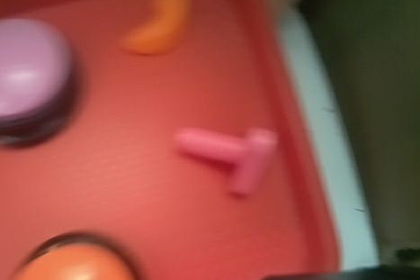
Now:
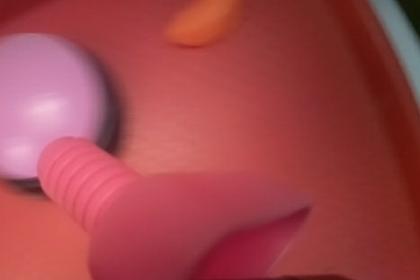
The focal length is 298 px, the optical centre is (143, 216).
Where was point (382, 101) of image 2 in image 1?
[278, 112]
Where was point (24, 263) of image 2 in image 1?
out of view
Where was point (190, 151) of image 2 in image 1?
[128, 128]
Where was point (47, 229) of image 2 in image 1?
[3, 172]
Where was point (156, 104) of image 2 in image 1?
[107, 90]
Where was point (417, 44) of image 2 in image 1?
[316, 75]
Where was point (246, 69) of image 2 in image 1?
[179, 76]
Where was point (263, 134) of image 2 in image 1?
[185, 124]
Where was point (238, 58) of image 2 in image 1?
[174, 67]
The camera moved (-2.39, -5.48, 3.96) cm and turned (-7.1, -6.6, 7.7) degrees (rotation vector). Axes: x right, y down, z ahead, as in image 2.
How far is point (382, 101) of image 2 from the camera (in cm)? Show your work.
In image 1: (278, 112)
Lens distortion: too large to triangulate
Estimated depth ≈ 16.0 cm
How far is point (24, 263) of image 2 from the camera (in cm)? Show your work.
In image 1: out of view, so can't triangulate
Estimated depth ≈ 18.5 cm
